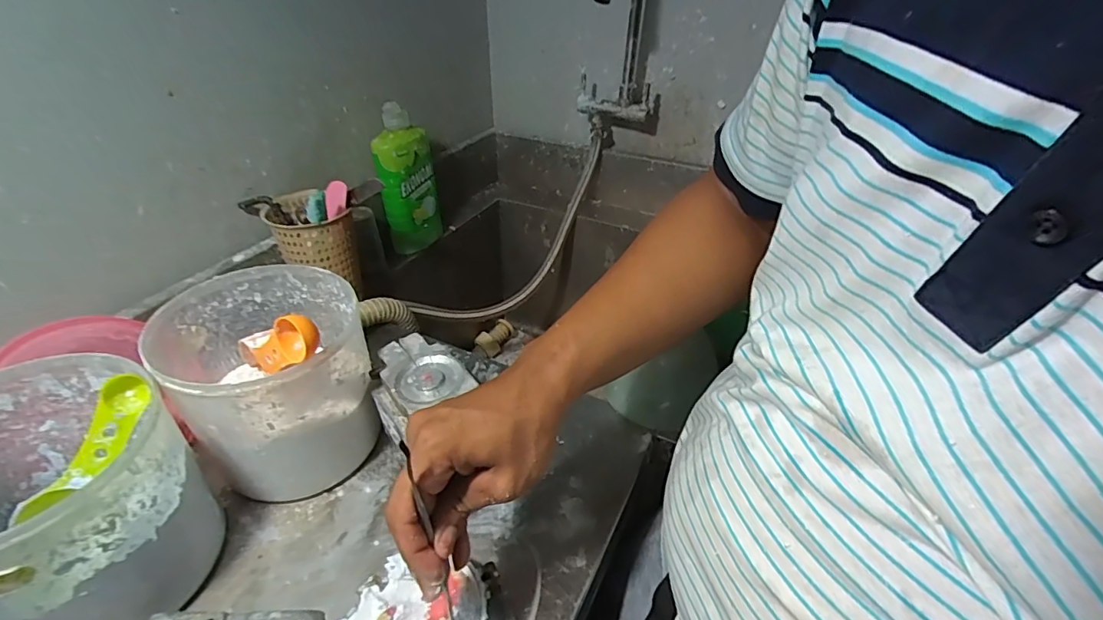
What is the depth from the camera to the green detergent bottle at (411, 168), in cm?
76.7
